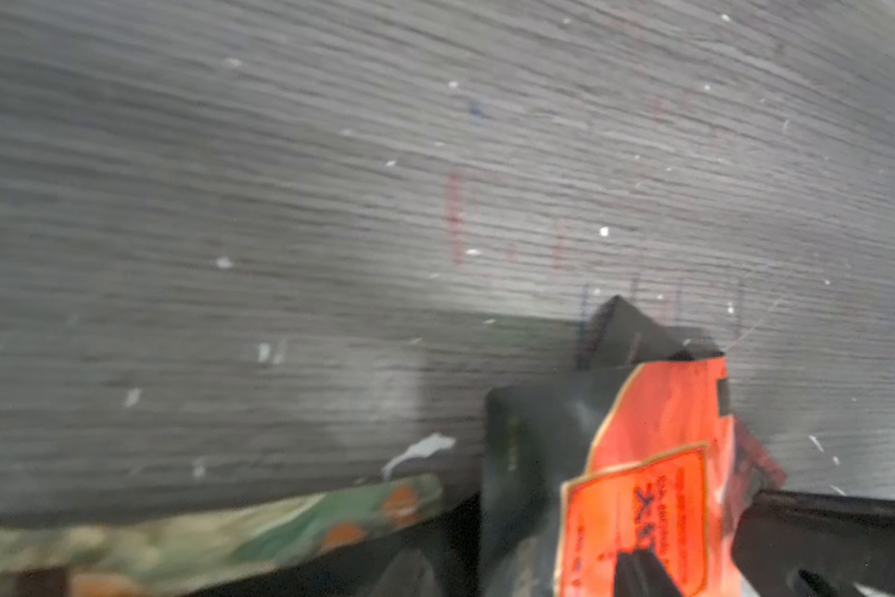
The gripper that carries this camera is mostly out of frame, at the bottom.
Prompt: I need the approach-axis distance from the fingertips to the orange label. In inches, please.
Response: approximately 0.8 inches

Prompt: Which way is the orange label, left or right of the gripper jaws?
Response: right

